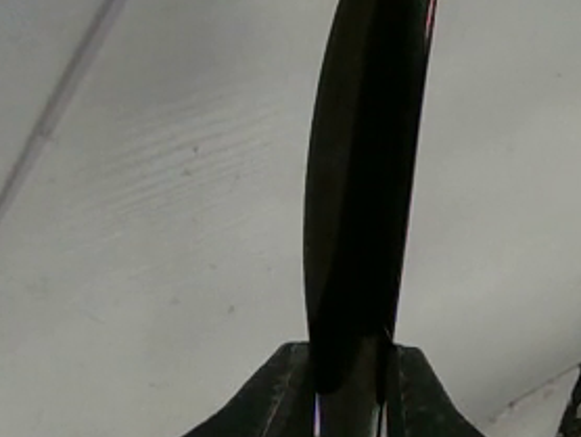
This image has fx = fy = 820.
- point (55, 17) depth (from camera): 0.199 m
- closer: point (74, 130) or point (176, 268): point (74, 130)
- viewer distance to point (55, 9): 0.198 m
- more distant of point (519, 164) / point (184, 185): point (519, 164)
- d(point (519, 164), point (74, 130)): 0.192 m
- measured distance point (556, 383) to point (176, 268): 0.332 m
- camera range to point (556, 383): 0.511 m
